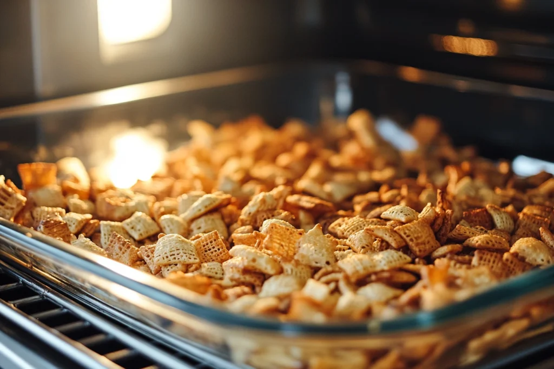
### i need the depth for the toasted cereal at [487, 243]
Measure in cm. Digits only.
41.6

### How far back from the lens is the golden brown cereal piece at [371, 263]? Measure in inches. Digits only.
15.4

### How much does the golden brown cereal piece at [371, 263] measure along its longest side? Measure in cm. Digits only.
2.6

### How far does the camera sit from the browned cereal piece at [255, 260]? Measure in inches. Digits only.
15.8

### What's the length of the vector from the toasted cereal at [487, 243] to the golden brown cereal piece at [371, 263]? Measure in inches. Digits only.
2.1

